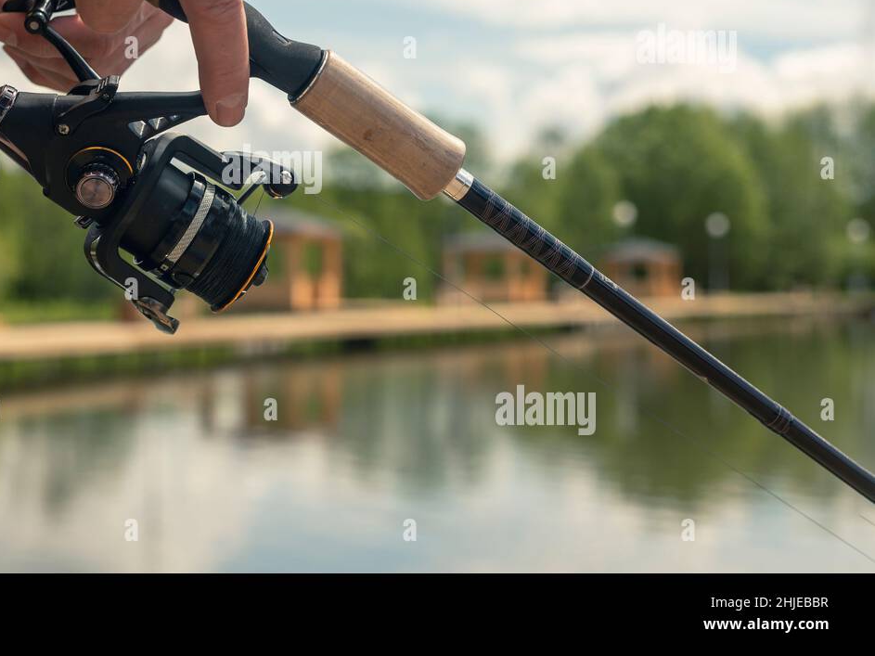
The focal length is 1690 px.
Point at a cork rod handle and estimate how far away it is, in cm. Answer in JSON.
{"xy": [380, 127], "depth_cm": 63.7}
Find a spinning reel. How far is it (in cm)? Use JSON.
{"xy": [135, 177], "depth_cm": 61.9}
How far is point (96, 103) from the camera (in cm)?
61.3
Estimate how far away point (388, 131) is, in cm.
63.8
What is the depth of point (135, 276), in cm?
62.5
